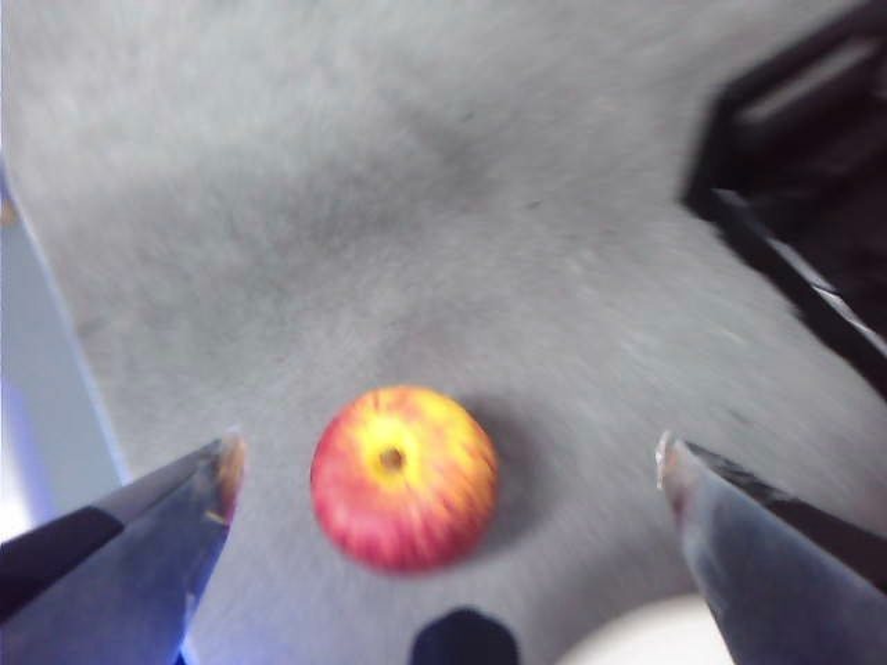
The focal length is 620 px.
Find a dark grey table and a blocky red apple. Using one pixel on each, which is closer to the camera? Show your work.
Dark grey table: pixel (417, 208), depth ~ 35.4 cm
Blocky red apple: pixel (404, 478), depth ~ 22.3 cm
Compare the depths: 22.3 < 35.4
Answer: blocky red apple
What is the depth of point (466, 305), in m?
0.325
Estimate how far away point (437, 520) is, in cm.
22.0
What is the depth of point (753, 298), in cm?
30.6
